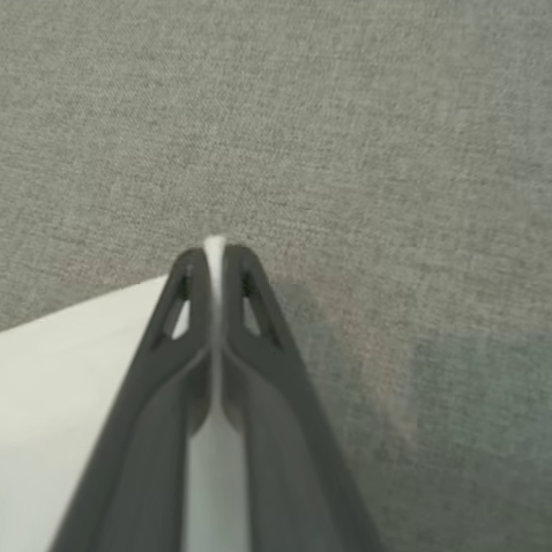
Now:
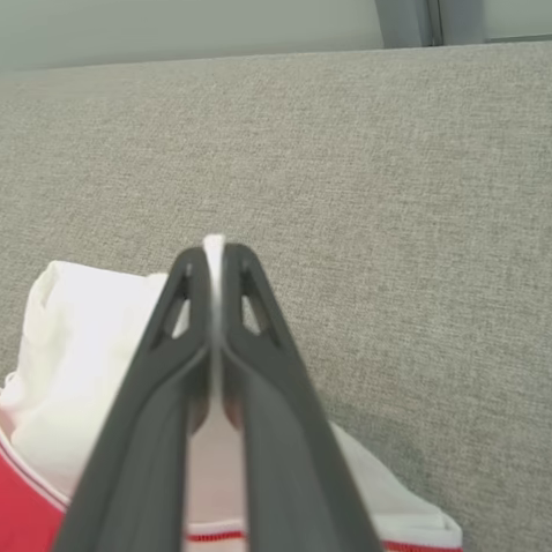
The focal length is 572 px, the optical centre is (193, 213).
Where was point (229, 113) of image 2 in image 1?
[111, 44]
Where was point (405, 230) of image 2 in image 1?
[426, 345]
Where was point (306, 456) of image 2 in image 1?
on the gripper
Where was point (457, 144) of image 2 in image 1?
[529, 162]
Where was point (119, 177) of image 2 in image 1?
out of view
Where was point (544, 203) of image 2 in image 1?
out of view
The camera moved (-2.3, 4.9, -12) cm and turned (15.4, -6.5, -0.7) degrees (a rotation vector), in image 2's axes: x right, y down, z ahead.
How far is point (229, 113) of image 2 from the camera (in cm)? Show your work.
In image 1: (111, 44)
Lens distortion: small
Without the rotation = (111, 44) rotated by (-15.4, 6.5, 0.7) degrees = (180, 203)
Disparity in y = 203 - 113 = 90 px
Pixels from centre = 203 - 213 = -10 px
Depth = (focal length × move down - pixels from centre × move ahead) / disparity = (572 × 4.9 - (-10) × (-12)) / 90 = (2802.8 - 120) / 90 = 2682.8 / 90 = 29.8 cm
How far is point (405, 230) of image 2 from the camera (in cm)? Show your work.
In image 1: (426, 345)
Lens distortion: small
Without the rotation = (426, 345) rotated by (-15.4, 6.5, 0.7) degrees = (535, 540)
Disparity in y = 540 - 230 = 310 px
Pixels from centre = 540 - 213 = 327 px
Depth = (focal length × move down - pixels from centre × move ahead) / disparity = (572 × 4.9 - 327 × (-12)) / 310 = (2802.8 - (-3924)) / 310 = 6726.8 / 310 = 21.7 cm
